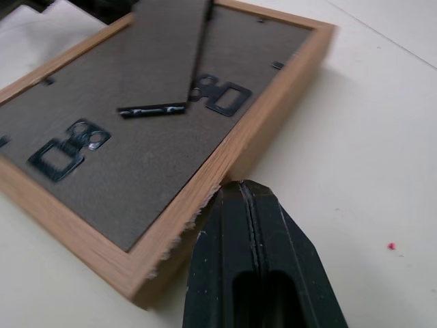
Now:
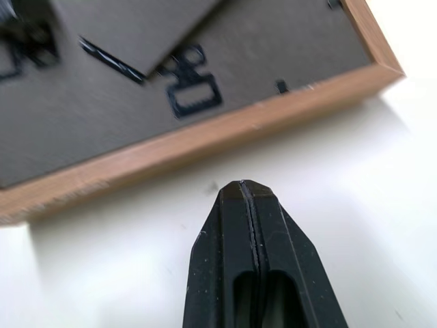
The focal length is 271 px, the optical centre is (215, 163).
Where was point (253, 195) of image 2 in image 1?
on the gripper
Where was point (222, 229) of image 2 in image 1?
on the gripper
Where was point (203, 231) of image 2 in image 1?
on the gripper
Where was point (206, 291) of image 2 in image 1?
on the gripper
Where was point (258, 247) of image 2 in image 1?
on the gripper
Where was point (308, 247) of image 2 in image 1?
on the gripper
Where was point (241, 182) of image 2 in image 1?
on the gripper
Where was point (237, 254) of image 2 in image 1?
on the gripper
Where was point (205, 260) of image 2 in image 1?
on the gripper
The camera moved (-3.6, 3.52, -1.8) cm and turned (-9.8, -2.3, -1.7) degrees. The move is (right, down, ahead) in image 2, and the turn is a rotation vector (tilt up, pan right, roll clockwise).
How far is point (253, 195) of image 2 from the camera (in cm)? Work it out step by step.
Match in image 1: it moves with the camera, so can't triangulate
Estimated depth ~ 7.7 cm
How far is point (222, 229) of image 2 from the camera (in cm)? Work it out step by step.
Match in image 1: it moves with the camera, so can't triangulate
Estimated depth ~ 6.6 cm
